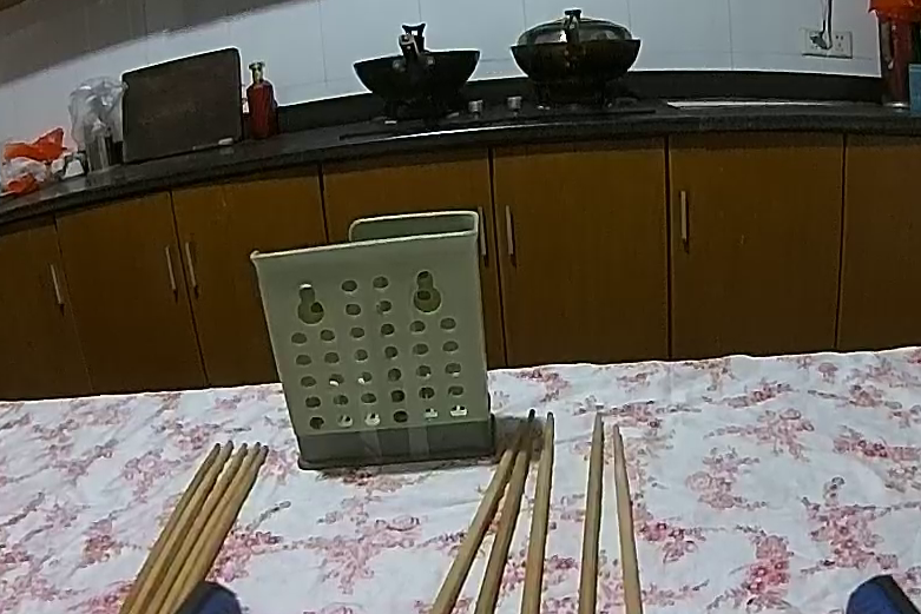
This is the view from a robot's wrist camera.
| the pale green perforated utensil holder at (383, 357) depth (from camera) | 43.3 centimetres |
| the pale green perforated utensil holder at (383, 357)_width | 13.3 centimetres |
